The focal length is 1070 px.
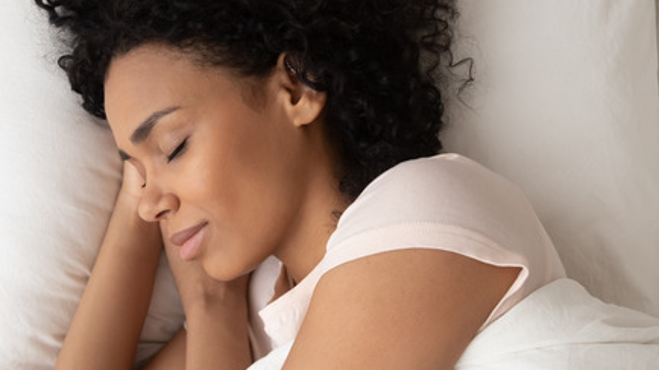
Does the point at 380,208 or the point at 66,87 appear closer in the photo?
the point at 380,208

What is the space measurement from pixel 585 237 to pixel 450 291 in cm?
39

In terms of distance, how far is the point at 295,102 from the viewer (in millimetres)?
1197

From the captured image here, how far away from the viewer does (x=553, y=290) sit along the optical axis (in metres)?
1.07

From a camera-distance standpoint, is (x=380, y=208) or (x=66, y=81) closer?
(x=380, y=208)

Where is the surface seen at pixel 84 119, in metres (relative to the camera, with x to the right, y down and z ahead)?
(-0.30, -0.08, 1.34)

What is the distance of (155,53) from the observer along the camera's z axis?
1177 mm

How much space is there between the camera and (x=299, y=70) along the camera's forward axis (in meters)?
1.19

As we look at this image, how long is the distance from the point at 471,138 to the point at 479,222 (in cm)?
32

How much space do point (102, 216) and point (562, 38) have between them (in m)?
0.62

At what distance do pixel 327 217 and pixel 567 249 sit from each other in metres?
0.33

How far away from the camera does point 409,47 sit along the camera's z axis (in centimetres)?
127

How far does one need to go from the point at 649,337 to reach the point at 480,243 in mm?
211

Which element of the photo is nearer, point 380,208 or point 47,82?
point 380,208

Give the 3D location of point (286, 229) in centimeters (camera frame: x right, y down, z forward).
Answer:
(-5, 5, 120)

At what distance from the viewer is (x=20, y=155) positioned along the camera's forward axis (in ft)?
4.34

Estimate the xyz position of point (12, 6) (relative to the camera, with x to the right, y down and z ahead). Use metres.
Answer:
(-0.38, -0.22, 1.33)

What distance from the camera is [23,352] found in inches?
53.0

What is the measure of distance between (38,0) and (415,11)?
0.45 m

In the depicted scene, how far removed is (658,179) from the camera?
1.38m

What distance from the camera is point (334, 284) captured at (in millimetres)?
1032
